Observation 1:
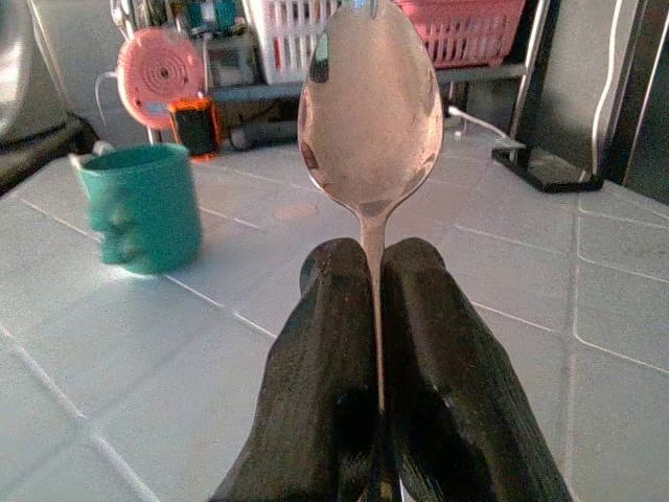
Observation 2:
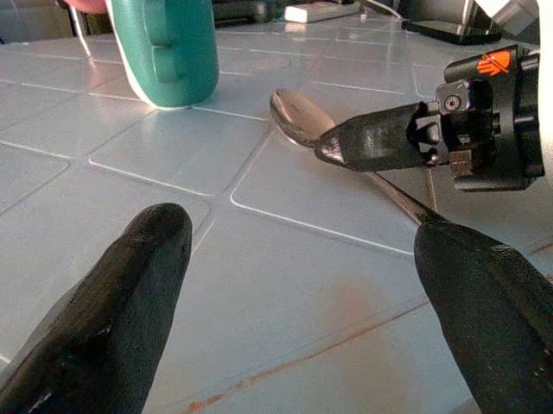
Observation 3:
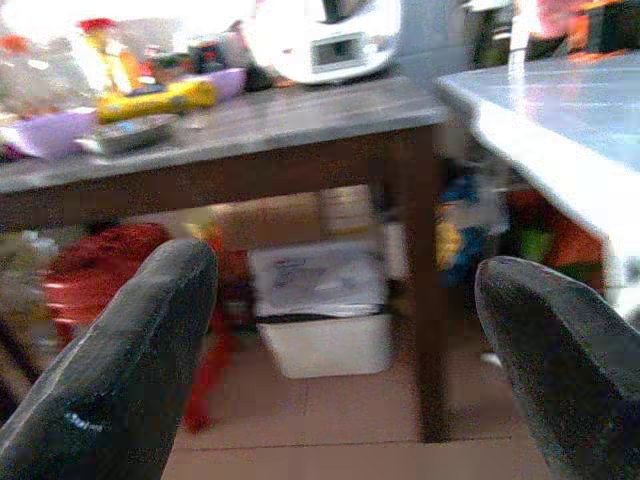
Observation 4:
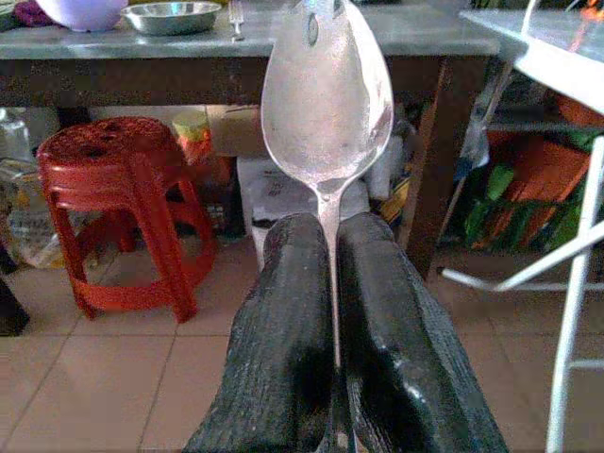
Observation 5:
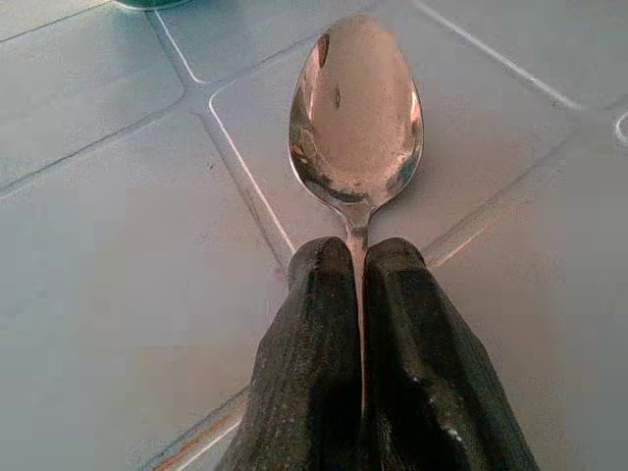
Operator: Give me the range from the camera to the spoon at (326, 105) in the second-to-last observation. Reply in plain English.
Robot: Measured from the camera, the spoon at (326, 105) in the second-to-last observation is 123 mm away.
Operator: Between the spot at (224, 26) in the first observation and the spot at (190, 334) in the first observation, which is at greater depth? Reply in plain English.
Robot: Out of the spot at (224, 26) in the first observation and the spot at (190, 334) in the first observation, the one further from the camera is the spot at (224, 26) in the first observation.
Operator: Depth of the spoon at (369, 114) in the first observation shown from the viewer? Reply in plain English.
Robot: The range from the camera to the spoon at (369, 114) in the first observation shown is 115 mm.
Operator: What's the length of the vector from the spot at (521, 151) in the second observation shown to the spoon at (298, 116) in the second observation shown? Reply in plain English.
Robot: The vector from the spot at (521, 151) in the second observation shown to the spoon at (298, 116) in the second observation shown has a length of 142 mm.
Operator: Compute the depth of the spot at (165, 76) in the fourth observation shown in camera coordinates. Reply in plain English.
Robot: Along the camera's viewing axis, the spot at (165, 76) in the fourth observation shown is 559 mm out.
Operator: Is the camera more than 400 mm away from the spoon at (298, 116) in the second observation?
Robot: No.
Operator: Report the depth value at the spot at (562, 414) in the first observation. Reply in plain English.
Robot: The depth of the spot at (562, 414) in the first observation is 194 mm.
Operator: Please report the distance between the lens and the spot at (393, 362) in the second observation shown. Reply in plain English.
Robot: The scene depth at the spot at (393, 362) in the second observation shown is 108 mm.
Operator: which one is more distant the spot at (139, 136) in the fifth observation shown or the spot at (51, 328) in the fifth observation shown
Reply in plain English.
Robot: Seen from the camera, of the spot at (139, 136) in the fifth observation shown and the spot at (51, 328) in the fifth observation shown the further one is the spot at (139, 136) in the fifth observation shown.
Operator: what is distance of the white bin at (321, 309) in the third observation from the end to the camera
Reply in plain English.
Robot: The estimated depth of the white bin at (321, 309) in the third observation from the end from the camera is 927 mm.
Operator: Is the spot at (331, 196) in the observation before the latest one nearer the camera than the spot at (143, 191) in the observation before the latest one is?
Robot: Yes.
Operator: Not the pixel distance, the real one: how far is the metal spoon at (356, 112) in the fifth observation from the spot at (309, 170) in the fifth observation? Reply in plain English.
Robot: Measured in 3D, the distance from the metal spoon at (356, 112) in the fifth observation to the spot at (309, 170) in the fifth observation is 22 mm.
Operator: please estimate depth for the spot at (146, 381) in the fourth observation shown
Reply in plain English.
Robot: Measured from the camera, the spot at (146, 381) in the fourth observation shown is 877 mm away.
